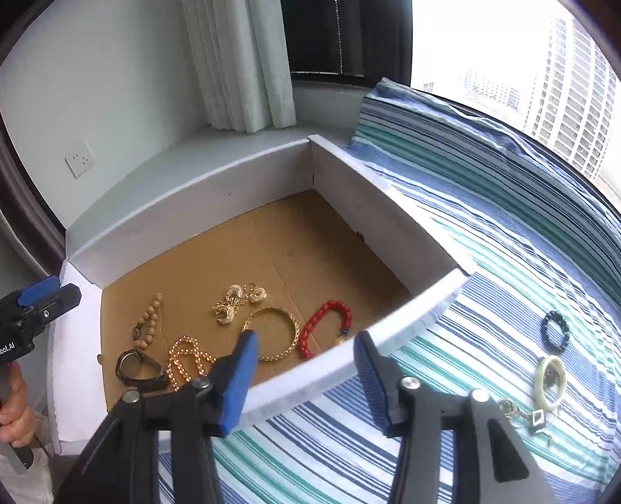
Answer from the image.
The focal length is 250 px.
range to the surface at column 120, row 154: 565 millimeters
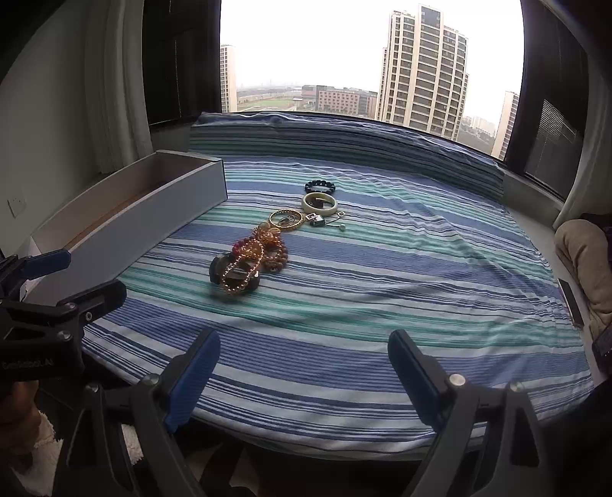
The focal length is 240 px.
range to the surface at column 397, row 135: 637 millimeters
